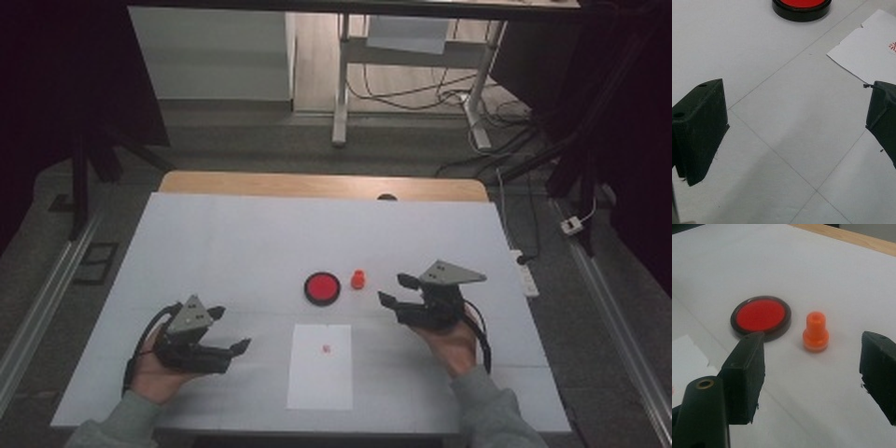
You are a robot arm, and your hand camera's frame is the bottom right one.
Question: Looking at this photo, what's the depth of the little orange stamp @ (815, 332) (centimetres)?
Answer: 19.0 cm, roughly.

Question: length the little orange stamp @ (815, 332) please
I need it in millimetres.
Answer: I'd put the little orange stamp @ (815, 332) at 40 mm.

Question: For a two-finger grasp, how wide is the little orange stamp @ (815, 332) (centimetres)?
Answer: 2.5 cm, roughly.

